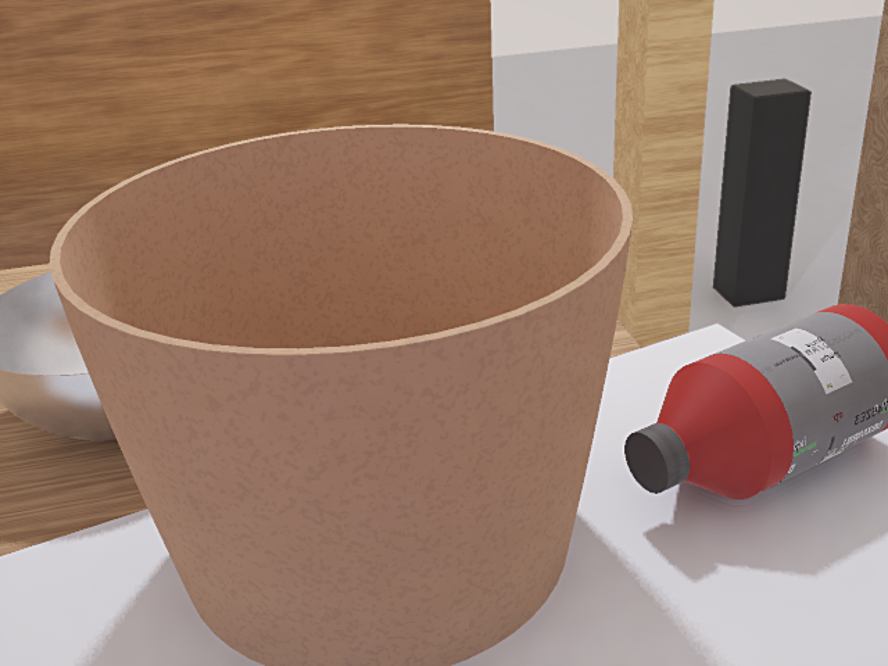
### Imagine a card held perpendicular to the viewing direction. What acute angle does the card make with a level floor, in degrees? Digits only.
61

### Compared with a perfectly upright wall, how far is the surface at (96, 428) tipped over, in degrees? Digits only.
34

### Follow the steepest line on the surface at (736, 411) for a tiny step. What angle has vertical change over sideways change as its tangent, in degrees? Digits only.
50

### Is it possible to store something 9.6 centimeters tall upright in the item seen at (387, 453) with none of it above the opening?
Yes.

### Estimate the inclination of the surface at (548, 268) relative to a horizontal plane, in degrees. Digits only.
83

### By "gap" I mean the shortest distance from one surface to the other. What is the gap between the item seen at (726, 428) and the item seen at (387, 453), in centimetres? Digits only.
2.3

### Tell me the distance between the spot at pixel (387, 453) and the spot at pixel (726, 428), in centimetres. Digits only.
19.5

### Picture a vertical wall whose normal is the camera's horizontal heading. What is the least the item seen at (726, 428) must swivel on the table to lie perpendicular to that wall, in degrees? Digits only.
60

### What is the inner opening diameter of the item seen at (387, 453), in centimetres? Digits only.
22.0

